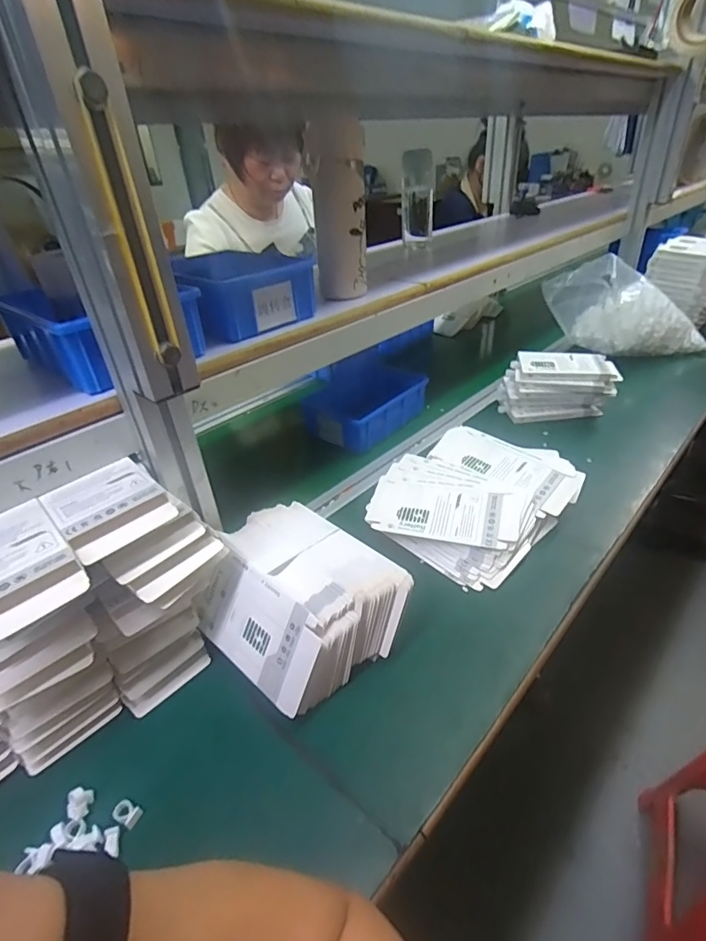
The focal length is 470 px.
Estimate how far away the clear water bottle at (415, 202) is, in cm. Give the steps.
Edges: (417, 149), (417, 242)
Real size ~ 17.6 cm
Size in the image = 242 - 149 = 93 px
Distance from the camera = focal length * real size / size in the image = 470 * 17.6 / 93 = 88.9 cm
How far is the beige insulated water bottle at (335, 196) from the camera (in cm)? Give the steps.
Edges: (334, 114), (336, 301)
Real size ~ 23.3 cm
Size in the image = sqrt((336 - 334)**2 + (301 - 114)**2) = 187 px
Distance from the camera = focal length * real size / size in the image = 470 * 23.3 / 187 = 58.6 cm
